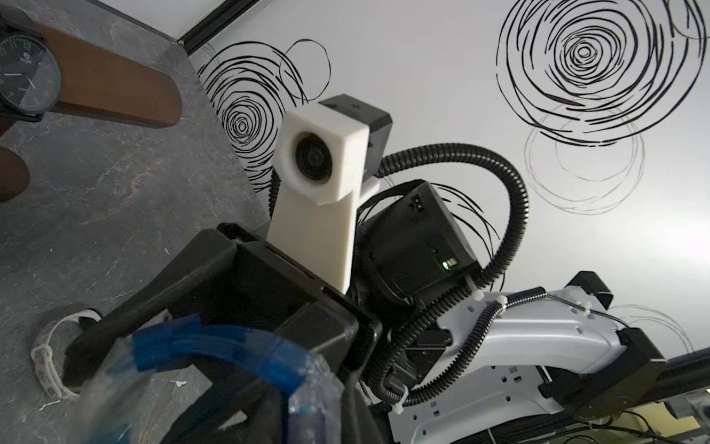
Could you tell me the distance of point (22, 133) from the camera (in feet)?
1.013

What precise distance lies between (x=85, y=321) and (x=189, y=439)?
264mm

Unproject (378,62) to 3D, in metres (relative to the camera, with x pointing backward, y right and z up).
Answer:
(-0.746, 0.045, 0.314)

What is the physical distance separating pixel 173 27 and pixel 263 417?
0.859 m

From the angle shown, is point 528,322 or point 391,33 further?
point 391,33

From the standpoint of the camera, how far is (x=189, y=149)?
585mm

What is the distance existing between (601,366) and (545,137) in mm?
473

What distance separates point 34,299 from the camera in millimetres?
268

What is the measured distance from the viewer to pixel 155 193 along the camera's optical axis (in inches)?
18.01

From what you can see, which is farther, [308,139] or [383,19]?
[383,19]

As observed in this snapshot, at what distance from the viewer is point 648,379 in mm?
368

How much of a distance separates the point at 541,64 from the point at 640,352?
53.2cm

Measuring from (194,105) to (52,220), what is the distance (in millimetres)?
414

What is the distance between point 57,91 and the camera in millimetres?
189

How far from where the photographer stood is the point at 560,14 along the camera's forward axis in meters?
0.692

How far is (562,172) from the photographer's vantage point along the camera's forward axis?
737 mm

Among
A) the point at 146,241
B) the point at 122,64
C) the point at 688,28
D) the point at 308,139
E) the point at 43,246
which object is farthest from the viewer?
the point at 688,28

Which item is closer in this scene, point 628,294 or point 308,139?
point 308,139

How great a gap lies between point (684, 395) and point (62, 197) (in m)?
1.062

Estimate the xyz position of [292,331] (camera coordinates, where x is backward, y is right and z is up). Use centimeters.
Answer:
(-14.6, -2.6, -4.1)

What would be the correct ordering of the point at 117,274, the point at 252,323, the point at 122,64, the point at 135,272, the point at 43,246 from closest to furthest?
the point at 252,323 → the point at 122,64 → the point at 43,246 → the point at 117,274 → the point at 135,272

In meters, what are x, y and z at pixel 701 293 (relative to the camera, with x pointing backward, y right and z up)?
(-0.742, 0.615, -0.117)

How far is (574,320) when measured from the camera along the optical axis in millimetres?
363
